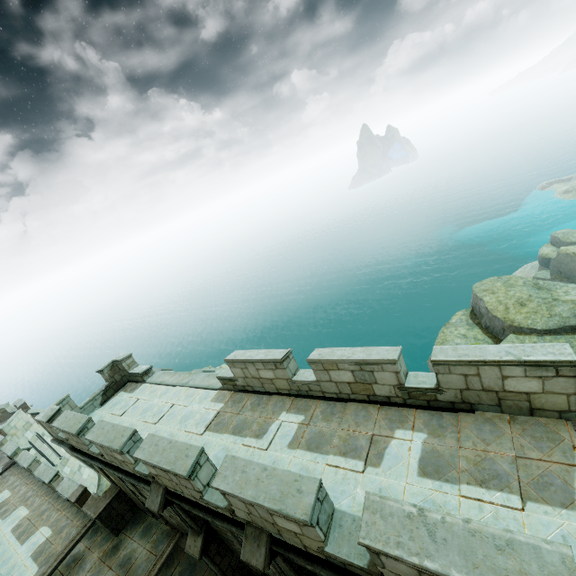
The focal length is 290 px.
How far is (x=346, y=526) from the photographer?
15.5ft

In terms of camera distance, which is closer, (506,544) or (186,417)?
(506,544)

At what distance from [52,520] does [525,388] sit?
21827 millimetres

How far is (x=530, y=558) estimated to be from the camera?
10.1ft

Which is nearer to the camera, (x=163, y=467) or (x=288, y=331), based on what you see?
(x=163, y=467)

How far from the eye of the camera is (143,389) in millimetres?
13117

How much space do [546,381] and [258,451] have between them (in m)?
6.42

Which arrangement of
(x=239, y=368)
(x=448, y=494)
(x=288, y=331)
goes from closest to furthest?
(x=448, y=494), (x=239, y=368), (x=288, y=331)

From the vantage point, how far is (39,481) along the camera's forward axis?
18453mm

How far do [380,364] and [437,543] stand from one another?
3.47 m

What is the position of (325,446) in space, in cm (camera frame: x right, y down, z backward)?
(89, 377, -684)

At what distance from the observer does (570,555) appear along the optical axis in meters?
2.98

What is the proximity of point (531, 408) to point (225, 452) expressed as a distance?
23.5 ft

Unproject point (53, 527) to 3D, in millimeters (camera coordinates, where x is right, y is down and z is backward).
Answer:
(-11848, 12121, -14555)

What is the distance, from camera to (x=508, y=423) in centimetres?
566

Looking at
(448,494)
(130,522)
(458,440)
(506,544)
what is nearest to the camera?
(506,544)

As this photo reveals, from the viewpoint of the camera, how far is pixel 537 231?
187 feet

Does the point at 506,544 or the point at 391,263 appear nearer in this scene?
the point at 506,544

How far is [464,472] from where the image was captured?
5.23 m

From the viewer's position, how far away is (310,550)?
4.99 metres

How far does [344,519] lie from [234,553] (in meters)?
6.56

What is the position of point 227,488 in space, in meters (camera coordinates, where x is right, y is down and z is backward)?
(-1.14, 3.75, -5.39)

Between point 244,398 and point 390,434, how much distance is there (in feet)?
16.3
